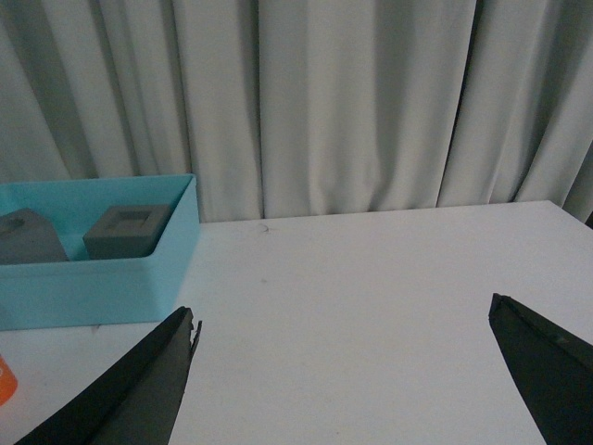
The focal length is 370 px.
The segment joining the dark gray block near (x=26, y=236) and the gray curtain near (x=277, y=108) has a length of 39cm.
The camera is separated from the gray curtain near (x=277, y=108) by 54cm.
